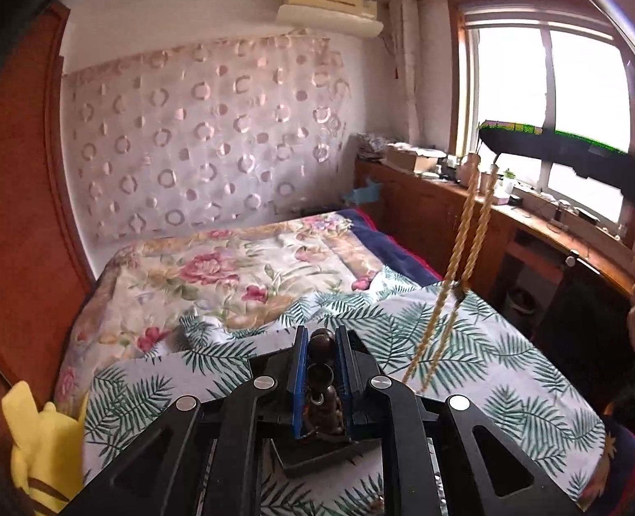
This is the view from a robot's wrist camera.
how about the spot at (272, 138), is it farther than 200 in from the camera
no
Where along the depth axis is the cluttered wooden sill at pixel (529, 211), counting from the camera? Reply in plain English.
It's 43.5 in away.
hey which is further back, the floral quilt at pixel (240, 269) or the palm-leaf sheet at pixel (467, 353)
Reply in plain English.
It's the floral quilt.
